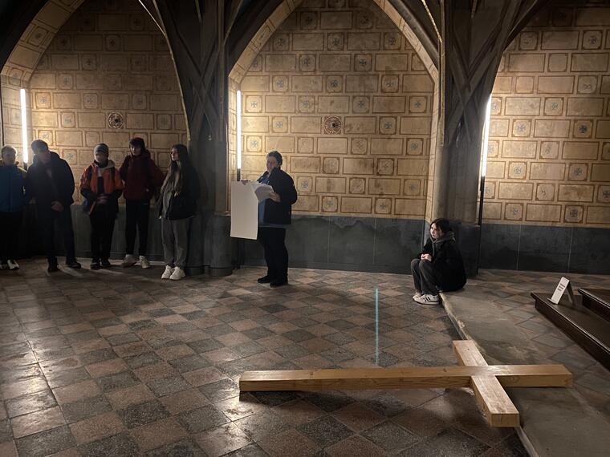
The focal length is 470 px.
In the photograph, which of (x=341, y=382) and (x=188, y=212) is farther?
(x=188, y=212)

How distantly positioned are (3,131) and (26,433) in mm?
6046

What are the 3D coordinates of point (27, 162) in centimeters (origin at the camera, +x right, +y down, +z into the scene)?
(-453, -108, 773)

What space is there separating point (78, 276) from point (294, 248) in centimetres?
315

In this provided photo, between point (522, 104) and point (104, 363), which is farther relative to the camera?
point (522, 104)

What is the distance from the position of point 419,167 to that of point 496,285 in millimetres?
2075

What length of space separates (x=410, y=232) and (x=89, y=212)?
4876mm

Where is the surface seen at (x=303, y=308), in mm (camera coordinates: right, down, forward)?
(-14, 911, 5395)

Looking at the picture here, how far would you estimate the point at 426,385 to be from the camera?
331cm

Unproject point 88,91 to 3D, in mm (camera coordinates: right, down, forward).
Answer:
(-3466, -2193, 7574)

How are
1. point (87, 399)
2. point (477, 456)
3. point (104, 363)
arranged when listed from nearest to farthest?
point (477, 456)
point (87, 399)
point (104, 363)

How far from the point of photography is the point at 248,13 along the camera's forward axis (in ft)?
21.9

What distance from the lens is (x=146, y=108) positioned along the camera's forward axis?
7.48 meters

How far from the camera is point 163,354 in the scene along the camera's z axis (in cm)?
402

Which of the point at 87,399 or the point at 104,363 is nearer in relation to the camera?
the point at 87,399

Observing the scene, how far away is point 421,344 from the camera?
439 centimetres

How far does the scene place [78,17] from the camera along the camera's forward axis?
745 cm

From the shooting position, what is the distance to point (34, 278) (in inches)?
252

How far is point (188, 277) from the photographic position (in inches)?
266

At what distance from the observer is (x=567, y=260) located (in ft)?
23.8

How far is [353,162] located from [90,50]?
14.9 feet

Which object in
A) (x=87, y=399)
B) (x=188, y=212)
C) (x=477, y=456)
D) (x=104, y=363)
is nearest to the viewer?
(x=477, y=456)

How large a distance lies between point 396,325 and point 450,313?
0.63 m
